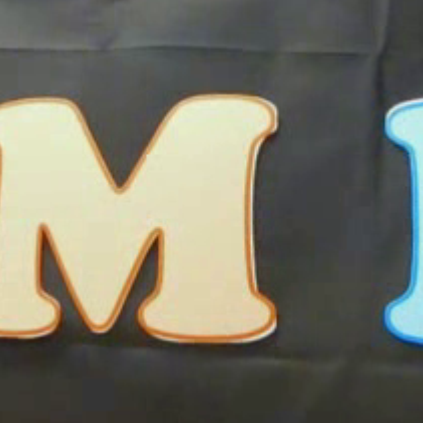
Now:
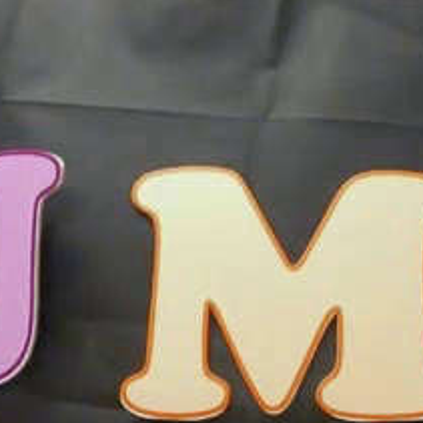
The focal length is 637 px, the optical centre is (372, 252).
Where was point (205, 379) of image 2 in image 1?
[38, 299]
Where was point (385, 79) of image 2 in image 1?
[226, 5]
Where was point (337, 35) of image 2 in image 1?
out of view
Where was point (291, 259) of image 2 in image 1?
[118, 183]
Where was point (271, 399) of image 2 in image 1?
[97, 318]
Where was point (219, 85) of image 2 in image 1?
[68, 20]
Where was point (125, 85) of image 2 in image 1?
out of view
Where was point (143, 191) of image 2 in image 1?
out of view
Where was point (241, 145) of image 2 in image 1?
[83, 76]
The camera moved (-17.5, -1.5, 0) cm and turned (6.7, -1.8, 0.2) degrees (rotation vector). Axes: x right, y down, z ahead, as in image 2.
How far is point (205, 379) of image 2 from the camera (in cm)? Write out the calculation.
Same point in image 1: (38, 299)
Lens distortion: too large to triangulate
Estimated depth: about 64.7 cm
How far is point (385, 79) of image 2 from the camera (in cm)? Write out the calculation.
Same point in image 1: (226, 5)
Lens distortion: too large to triangulate
Estimated depth: about 73.8 cm
